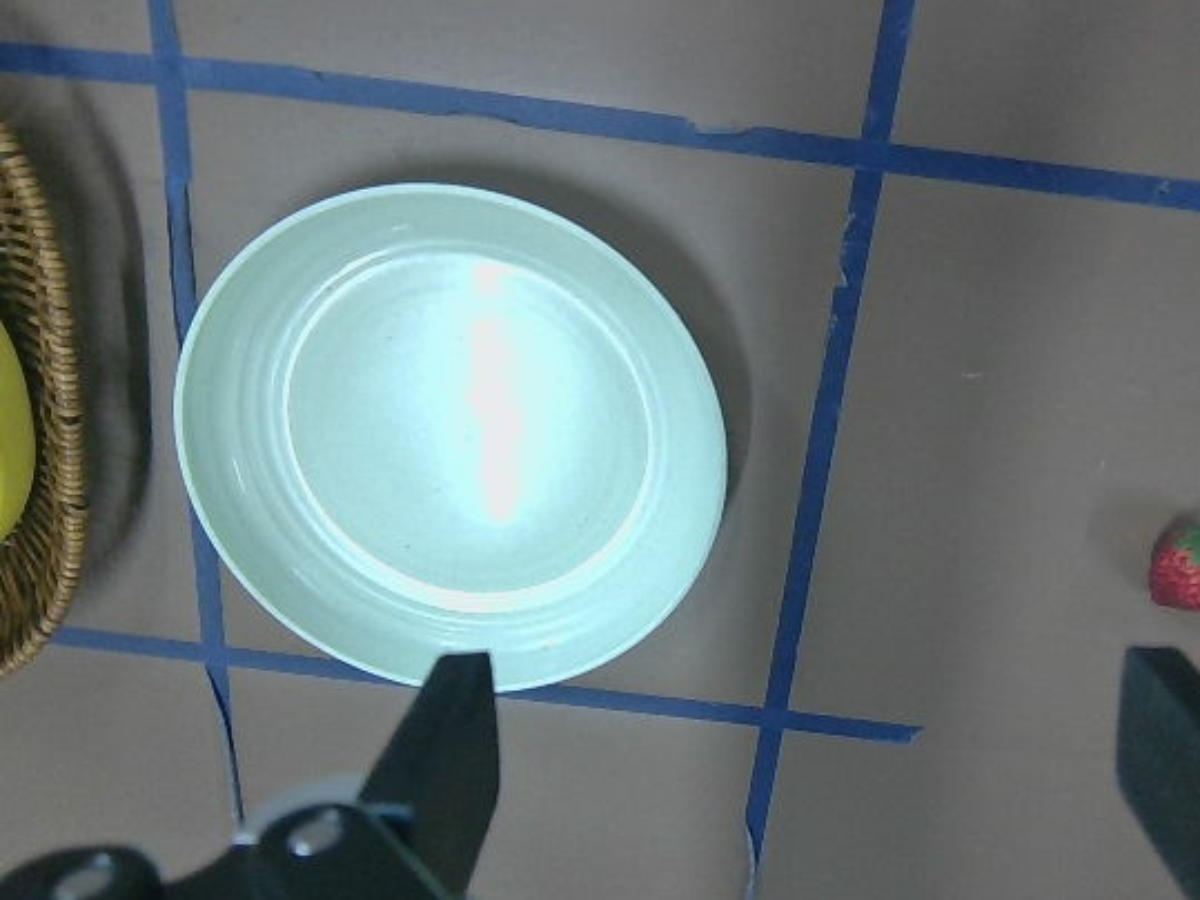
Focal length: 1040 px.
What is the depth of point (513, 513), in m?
0.400
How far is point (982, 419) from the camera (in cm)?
38.7
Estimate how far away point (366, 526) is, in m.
0.403
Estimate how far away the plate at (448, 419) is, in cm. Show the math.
Actual size ≈ 19.5 cm
Opposite edges: (176, 416), (724, 454)
Apparent size = √((724 - 176)² + (454 - 416)²) = 549 px
Distance = focal length × actual size / apparent size = 1040 × 19.5 / 549 = 36.9 cm
